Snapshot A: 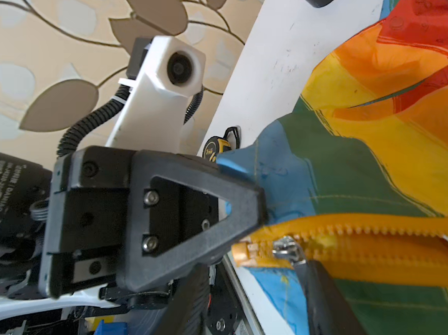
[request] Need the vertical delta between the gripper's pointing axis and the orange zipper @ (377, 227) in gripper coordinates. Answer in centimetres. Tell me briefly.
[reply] Looks like 0.7 cm up.
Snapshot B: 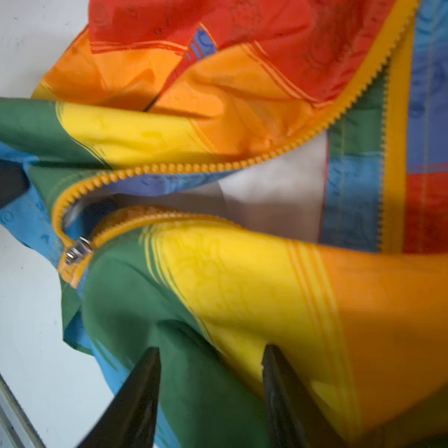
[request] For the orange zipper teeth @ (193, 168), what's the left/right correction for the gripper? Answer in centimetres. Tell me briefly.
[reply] 0.7 cm to the left, roughly.
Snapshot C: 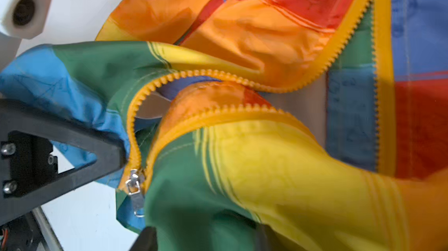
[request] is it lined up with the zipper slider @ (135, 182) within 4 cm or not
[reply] no
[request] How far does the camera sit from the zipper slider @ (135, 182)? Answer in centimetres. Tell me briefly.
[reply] Around 16.7 cm.
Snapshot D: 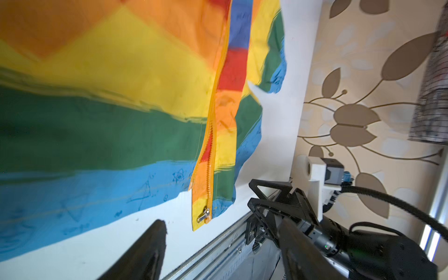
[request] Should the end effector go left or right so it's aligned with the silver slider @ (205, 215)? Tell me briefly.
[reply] Easy: left.
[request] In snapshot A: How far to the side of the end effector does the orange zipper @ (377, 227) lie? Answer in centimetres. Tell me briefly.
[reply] Probably 5.0 cm to the right.
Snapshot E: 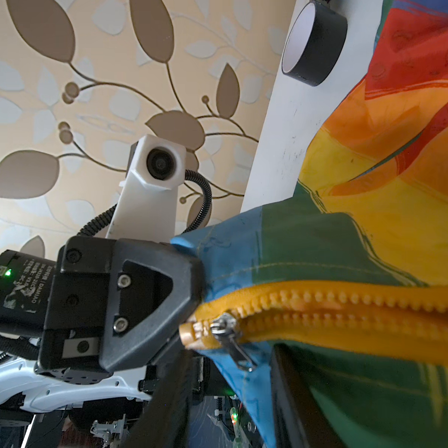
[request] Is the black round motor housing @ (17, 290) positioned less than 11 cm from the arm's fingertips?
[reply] no
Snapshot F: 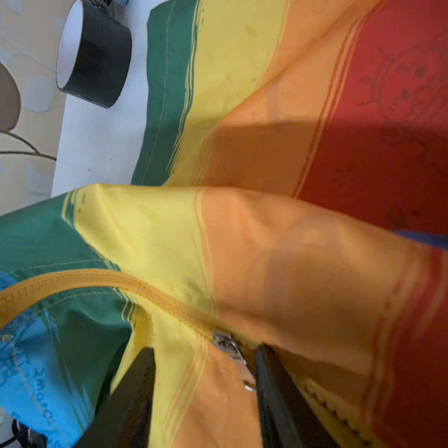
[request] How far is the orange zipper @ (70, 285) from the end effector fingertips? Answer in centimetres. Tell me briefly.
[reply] My estimate: 8.9 cm.
